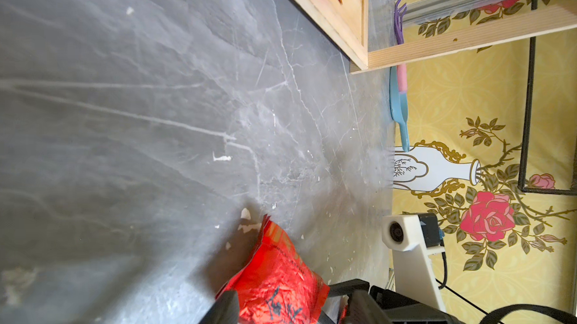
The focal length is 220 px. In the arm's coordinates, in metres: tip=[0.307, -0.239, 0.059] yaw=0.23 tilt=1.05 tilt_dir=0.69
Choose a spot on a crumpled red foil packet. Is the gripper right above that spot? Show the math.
Crumpled red foil packet: at (278, 295)
Where the gripper would land: (208, 270)
Error right in the image ≈ 0.031 m
Error up in the image ≈ -0.021 m
Image right, in the arm's axes = (cos(yaw), sin(yaw)) = (cos(0.23), sin(0.23)) = (0.974, 0.228)
Image up, in the arm's axes = (-sin(yaw), cos(yaw)) = (-0.228, 0.974)
Move = error right × image right + error up × image up = 0.031 × (0.974, 0.228) + (-0.021) × (-0.228, 0.974) = (0.035, -0.013) m
Target = tip + move = (0.307, -0.239) + (0.035, -0.013) = (0.342, -0.252) m
Length of the move = √(0.035² + (-0.013)²) = 0.037 m
Lined up (within 0.02 m)? 0.037 ≥ 0.02, so no
